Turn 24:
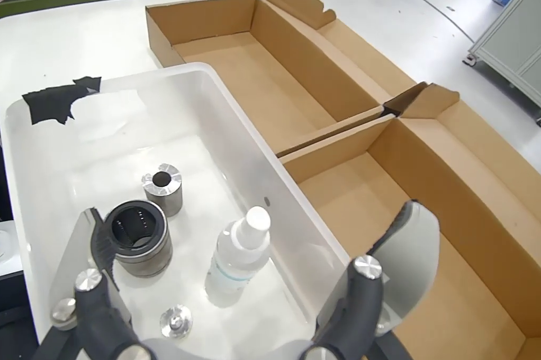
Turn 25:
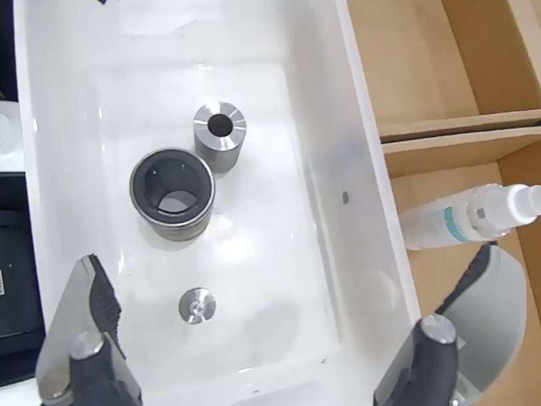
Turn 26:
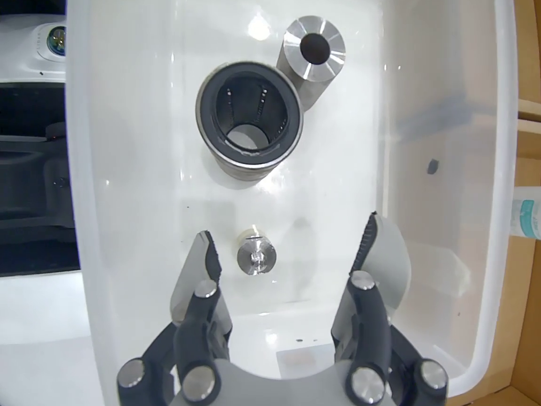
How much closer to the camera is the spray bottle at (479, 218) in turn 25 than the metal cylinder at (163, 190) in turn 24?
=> 35 mm
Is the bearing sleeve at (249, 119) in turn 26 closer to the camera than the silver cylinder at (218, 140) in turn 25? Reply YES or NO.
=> YES
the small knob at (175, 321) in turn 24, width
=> ~30 mm
